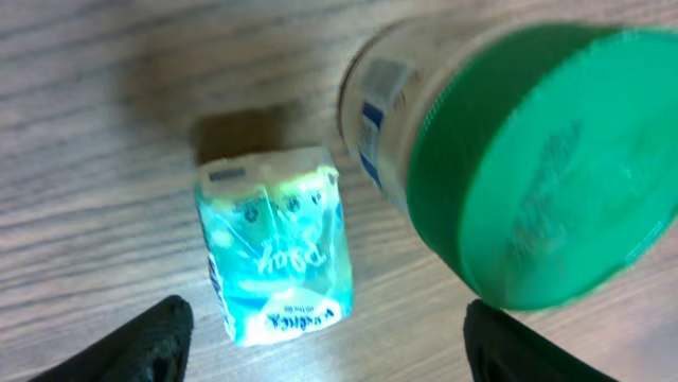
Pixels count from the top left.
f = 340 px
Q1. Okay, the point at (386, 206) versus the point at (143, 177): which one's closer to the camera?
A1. That would be the point at (143, 177).

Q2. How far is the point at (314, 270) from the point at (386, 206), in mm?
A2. Straight line: 54 millimeters.

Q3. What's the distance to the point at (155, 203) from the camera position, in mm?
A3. About 132 millimeters from the camera.

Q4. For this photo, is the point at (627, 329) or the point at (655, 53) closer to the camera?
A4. Should be the point at (655, 53).

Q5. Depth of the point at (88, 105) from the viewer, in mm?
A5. 112 millimeters, roughly.

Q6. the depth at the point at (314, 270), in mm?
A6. Estimated at 127 millimeters.

